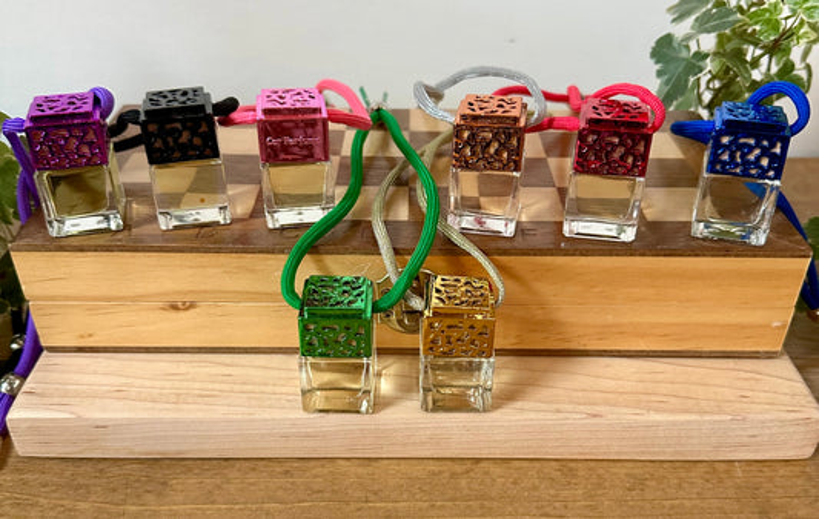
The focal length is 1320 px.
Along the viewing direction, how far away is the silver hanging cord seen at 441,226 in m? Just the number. 0.523
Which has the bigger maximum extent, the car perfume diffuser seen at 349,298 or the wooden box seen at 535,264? wooden box
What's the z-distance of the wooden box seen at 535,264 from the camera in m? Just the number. 0.525
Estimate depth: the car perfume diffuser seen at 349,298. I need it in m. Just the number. 0.494
